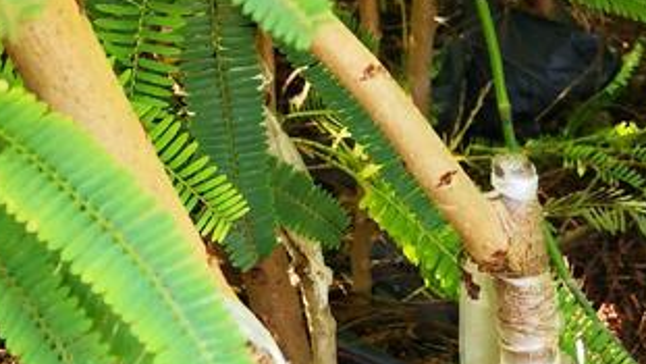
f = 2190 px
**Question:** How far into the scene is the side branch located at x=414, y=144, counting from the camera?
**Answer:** 19.4 in

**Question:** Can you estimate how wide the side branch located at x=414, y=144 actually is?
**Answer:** 0.4 in

